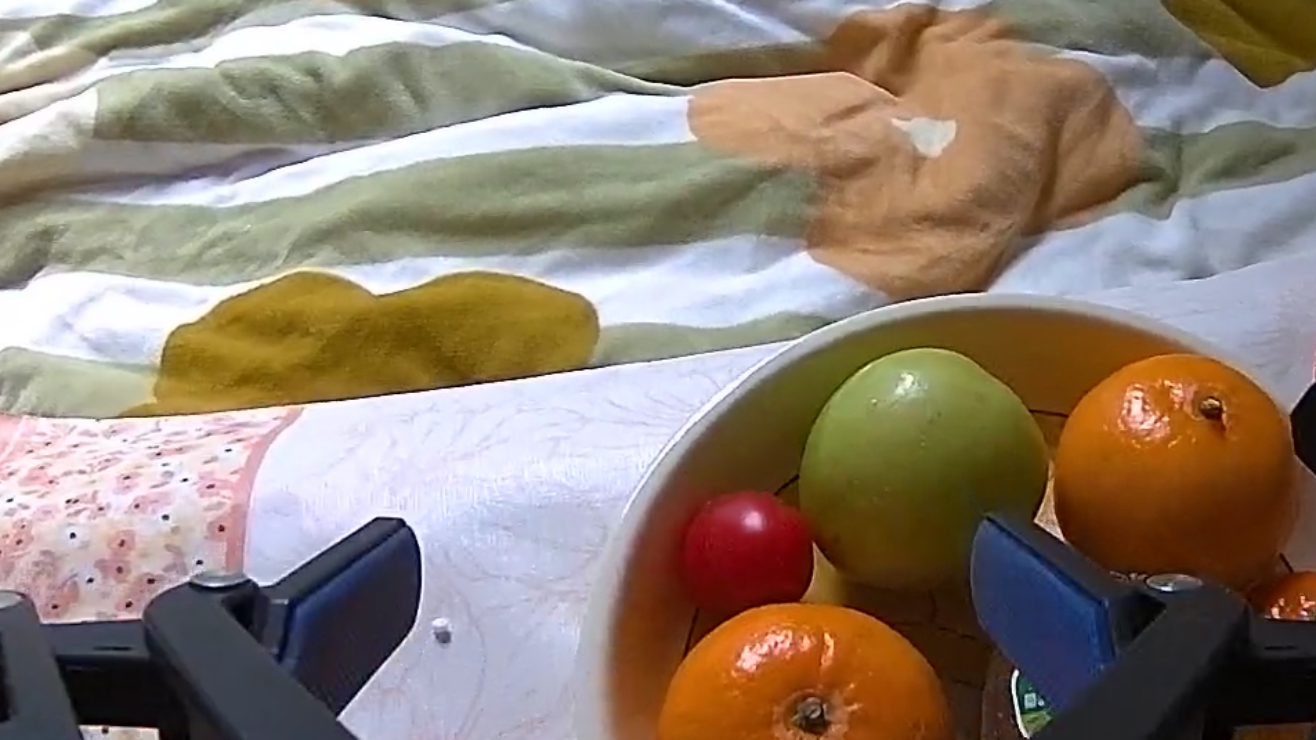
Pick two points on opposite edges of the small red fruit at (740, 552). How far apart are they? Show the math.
Actual size ~ 3.1 cm
Opposite edges: (678, 569), (812, 534)
Apparent size = sqrt((812 - 678)**2 + (569 - 534)**2) = 138 px
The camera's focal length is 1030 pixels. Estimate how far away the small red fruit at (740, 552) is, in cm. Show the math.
Distance = focal length * actual size / apparent size = 1030 * 3.1 / 138 = 23.1 cm
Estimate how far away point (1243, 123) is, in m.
0.630
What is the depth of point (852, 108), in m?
0.641
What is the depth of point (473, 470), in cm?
28.0
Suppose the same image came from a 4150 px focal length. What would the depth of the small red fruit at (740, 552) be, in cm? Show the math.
Distance = focal length * actual size / apparent size = 4150 * 3.1 / 138 = 93.2 cm
